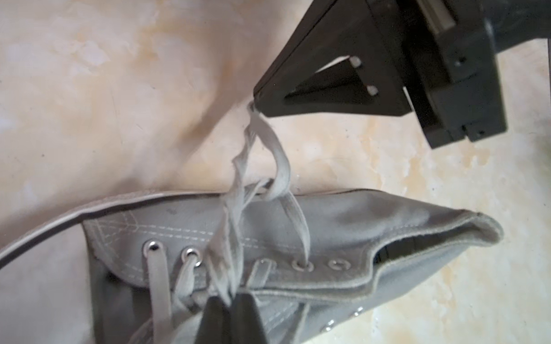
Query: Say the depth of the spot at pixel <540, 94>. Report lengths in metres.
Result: approx. 0.44 metres
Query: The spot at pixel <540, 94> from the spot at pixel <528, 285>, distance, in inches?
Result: approx. 10 inches
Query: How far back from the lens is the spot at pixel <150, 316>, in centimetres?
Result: approx. 12 centimetres
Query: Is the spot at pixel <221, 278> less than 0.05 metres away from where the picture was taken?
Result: no
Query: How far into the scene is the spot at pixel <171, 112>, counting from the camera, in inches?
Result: approx. 7 inches
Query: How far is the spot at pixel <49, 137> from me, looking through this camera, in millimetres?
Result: approx. 146 millimetres
